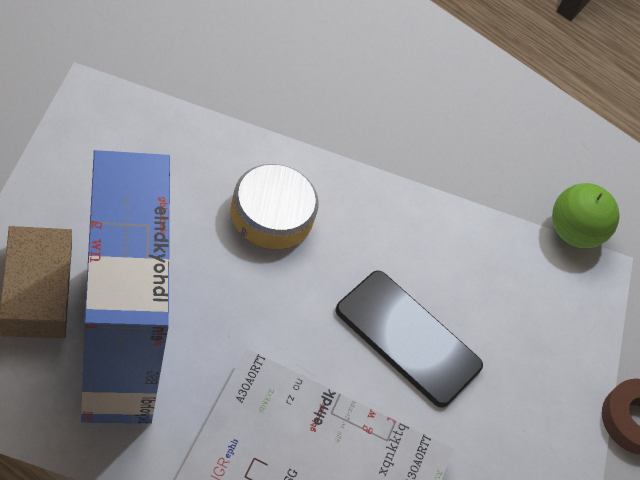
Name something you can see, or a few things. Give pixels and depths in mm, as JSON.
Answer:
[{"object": "box", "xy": [126, 287], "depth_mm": 819}, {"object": "phone", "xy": [409, 338], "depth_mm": 1055}]

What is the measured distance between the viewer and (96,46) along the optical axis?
117.9 centimetres

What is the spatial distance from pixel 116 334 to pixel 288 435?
21.9cm

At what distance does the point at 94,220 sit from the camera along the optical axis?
844 millimetres

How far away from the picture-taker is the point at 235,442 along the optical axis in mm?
952

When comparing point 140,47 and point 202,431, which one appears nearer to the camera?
point 202,431

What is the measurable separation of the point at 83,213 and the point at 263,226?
0.177m

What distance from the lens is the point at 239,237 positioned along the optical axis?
1.087 m

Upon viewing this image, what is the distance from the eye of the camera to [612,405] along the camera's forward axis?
1047 millimetres

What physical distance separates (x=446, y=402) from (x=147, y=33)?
0.520 metres

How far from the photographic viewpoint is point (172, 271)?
1.052m

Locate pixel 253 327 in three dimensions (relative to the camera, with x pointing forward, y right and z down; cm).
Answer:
(103.7, -6.3, 8.3)

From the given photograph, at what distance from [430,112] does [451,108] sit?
0.027m

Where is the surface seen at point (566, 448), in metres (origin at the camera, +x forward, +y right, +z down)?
(1.035, 0.233, 0.197)

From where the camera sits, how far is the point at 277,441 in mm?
960

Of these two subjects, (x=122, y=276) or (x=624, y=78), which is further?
(x=624, y=78)

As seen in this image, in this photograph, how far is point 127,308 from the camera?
2.658 feet

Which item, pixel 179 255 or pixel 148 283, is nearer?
pixel 148 283
